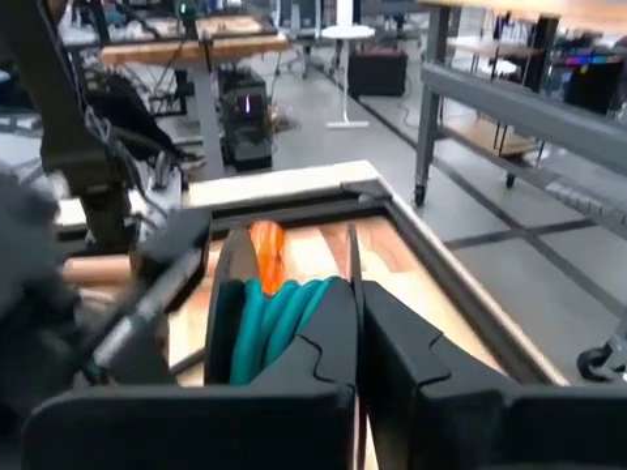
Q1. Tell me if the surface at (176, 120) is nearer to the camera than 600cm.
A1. Yes

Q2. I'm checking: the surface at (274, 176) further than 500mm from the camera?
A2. Yes

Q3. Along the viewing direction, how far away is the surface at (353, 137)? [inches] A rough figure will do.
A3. The depth of the surface at (353, 137) is 124in.

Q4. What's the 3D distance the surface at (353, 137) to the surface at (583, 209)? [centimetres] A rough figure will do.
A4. The 3D distance between the surface at (353, 137) and the surface at (583, 209) comes to 206cm.

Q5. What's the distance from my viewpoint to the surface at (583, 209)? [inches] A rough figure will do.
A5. The estimated depth of the surface at (583, 209) from the camera is 50in.

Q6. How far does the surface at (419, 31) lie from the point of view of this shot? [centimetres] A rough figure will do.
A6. Relative to the camera, the surface at (419, 31) sits at a depth of 506cm.

